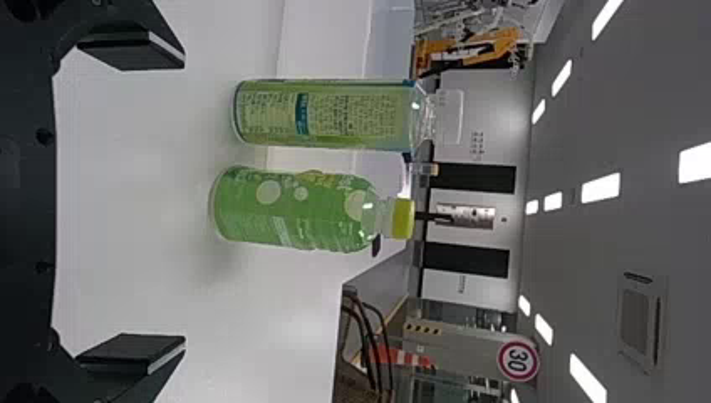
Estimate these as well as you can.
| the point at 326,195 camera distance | 238 mm. |
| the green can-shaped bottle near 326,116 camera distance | 253 mm. |
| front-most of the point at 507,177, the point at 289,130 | The point at 289,130. |
